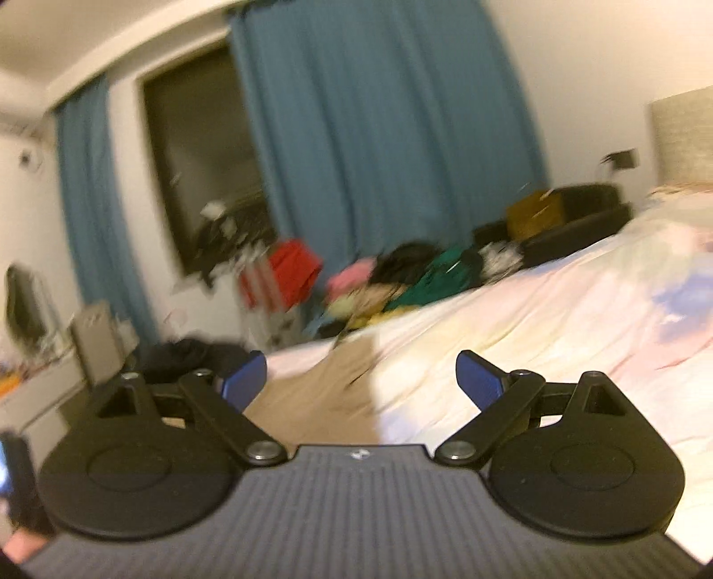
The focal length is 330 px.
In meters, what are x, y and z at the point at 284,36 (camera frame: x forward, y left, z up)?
(1.479, 0.458, 1.398)

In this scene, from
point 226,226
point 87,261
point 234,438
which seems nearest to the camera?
point 234,438

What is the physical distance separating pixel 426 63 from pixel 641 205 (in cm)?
139.0

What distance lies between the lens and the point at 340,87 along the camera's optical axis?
5.161 ft

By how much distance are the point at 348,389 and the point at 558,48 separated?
188.8cm

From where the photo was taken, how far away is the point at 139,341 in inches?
68.92

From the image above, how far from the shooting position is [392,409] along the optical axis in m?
0.458

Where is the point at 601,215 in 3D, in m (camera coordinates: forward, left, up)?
(1.132, -1.014, 0.277)

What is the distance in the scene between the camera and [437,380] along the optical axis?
1.643ft

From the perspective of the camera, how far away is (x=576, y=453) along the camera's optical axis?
0.049 metres

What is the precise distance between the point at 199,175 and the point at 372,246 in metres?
1.193

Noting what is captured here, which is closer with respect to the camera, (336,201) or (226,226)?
(226,226)

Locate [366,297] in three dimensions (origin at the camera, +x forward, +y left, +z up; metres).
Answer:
(1.408, -0.009, -0.075)

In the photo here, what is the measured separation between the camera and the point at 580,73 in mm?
1153

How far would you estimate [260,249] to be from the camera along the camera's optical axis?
134.6cm

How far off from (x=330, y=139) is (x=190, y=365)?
1361mm

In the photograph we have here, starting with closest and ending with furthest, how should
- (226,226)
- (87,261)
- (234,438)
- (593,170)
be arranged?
(234,438)
(226,226)
(593,170)
(87,261)

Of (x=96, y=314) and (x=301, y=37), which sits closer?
(x=96, y=314)

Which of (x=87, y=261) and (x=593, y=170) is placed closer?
(x=593, y=170)

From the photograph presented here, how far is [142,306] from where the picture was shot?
174.3cm

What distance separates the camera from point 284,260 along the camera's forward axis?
1373mm

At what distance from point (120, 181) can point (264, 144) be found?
108.8cm

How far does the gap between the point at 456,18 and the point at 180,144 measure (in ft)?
6.386
